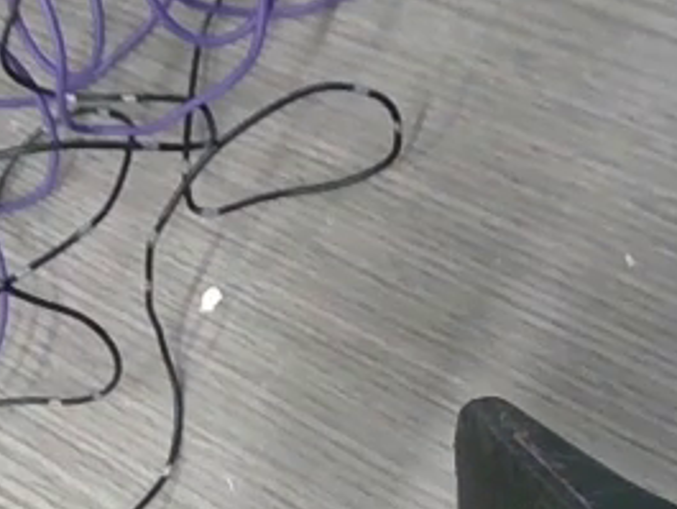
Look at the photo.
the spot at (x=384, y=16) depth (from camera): 0.214 meters
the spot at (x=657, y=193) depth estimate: 0.198 meters
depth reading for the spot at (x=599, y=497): 0.105 meters
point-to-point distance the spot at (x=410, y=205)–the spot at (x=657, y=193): 0.044 meters
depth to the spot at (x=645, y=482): 0.199 meters
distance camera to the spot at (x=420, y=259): 0.212 meters
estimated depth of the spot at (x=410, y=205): 0.213 meters
